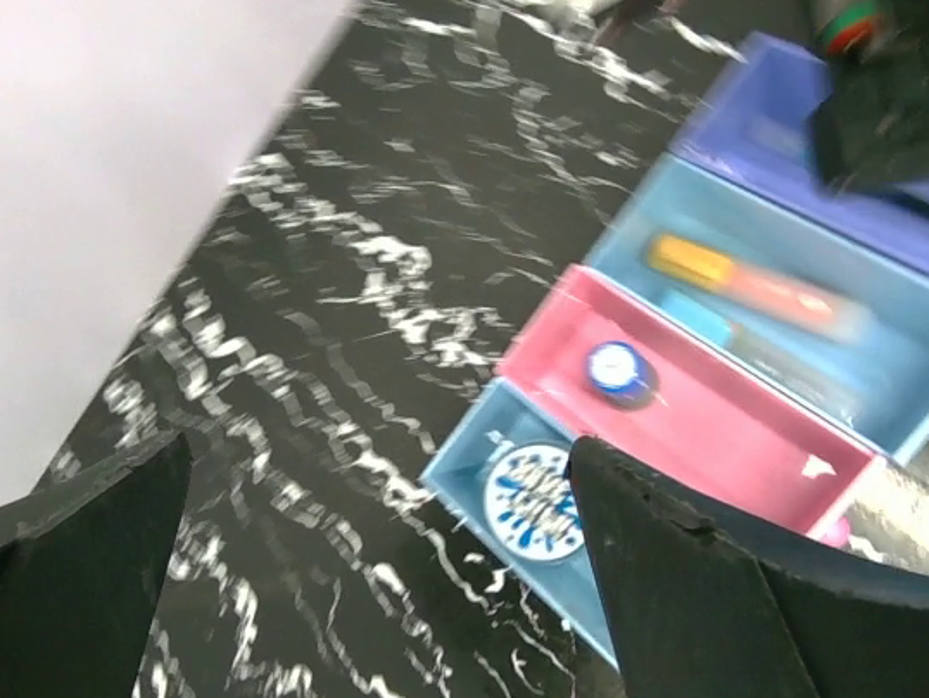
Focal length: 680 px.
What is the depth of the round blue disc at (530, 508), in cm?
34.0
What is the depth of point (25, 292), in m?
0.533
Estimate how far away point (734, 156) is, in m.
0.402
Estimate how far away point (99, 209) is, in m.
0.536
